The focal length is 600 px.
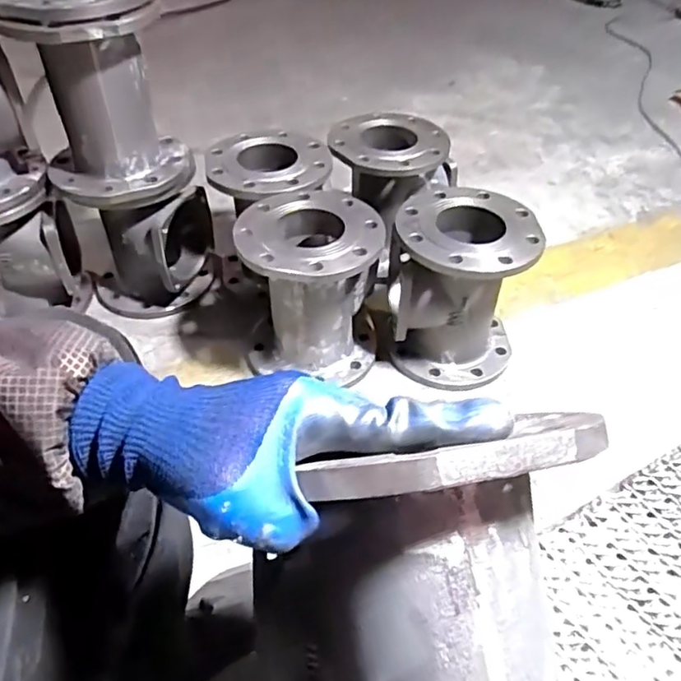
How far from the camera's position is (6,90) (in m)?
0.818

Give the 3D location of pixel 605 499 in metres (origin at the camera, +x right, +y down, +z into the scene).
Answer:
(0.268, 0.161, 0.605)

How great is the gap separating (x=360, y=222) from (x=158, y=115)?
1.217 meters

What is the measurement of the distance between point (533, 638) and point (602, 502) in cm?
34.5

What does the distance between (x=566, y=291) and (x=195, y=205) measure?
2.379 feet

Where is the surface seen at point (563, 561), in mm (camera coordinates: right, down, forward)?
(209, 207, 561)

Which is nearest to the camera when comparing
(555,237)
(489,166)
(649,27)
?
(555,237)

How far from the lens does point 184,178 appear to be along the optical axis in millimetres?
984

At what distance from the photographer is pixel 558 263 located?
48.02 inches

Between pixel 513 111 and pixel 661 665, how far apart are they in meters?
1.611

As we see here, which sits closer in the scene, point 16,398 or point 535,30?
point 16,398

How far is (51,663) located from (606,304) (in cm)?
108.7

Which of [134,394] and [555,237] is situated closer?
[134,394]

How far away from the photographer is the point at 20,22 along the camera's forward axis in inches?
29.33

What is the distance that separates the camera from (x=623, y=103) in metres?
1.825

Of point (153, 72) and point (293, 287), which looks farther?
point (153, 72)

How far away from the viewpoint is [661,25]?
2218 mm

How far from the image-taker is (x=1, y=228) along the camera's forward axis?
0.931 metres

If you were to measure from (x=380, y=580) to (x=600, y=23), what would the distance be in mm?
2678

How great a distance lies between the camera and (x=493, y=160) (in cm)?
156.4

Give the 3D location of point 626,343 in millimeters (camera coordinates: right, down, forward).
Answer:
(518, 5, 1085)

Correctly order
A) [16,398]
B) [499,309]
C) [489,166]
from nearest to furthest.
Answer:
1. [16,398]
2. [499,309]
3. [489,166]

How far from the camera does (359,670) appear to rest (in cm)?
29.7
